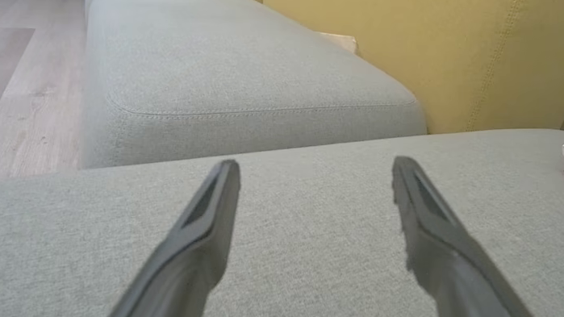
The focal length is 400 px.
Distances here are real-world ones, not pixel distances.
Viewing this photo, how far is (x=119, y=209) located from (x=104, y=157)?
0.29 m

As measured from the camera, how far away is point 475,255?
7.1cm

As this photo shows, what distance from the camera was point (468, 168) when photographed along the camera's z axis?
381 millimetres

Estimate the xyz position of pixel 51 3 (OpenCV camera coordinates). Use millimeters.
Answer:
(-1468, -989, 2537)

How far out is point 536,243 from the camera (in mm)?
279

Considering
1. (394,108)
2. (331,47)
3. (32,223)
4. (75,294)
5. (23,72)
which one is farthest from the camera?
(23,72)

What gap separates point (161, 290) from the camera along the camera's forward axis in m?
0.07

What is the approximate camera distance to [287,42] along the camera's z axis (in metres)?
0.83

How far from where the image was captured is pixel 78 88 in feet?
4.61

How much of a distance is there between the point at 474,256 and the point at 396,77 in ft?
2.73

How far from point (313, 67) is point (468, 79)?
283 mm

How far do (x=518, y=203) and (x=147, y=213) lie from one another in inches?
11.79

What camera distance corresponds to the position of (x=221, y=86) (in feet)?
1.93

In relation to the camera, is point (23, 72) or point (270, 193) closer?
point (270, 193)

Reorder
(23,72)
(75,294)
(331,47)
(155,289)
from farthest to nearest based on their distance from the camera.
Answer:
(23,72) > (331,47) > (75,294) > (155,289)

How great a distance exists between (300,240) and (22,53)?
6.022ft

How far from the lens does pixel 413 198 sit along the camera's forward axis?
85 mm

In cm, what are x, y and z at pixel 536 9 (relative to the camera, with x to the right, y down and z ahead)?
(41.8, -24.6, 60.0)

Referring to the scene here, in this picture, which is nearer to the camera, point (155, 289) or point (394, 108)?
point (155, 289)

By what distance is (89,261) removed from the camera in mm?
231

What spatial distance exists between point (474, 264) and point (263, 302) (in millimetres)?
162

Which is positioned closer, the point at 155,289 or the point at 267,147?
the point at 155,289

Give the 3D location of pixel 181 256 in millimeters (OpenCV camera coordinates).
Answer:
(-19, 19, 78)
